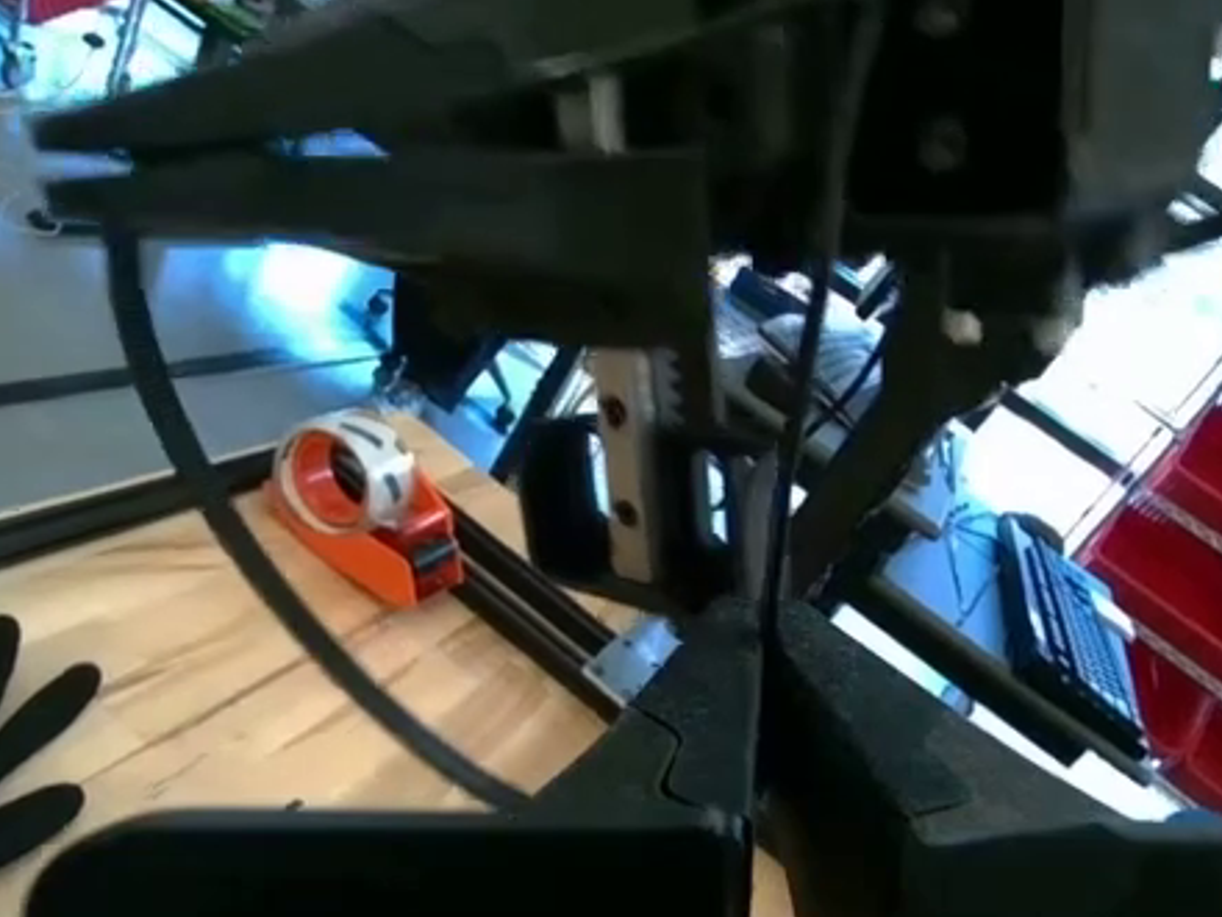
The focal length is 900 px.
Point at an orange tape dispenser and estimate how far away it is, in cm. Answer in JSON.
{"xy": [359, 507], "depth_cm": 68.5}
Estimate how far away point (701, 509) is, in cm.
18.1
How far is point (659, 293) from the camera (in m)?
0.141
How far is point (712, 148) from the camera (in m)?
0.143
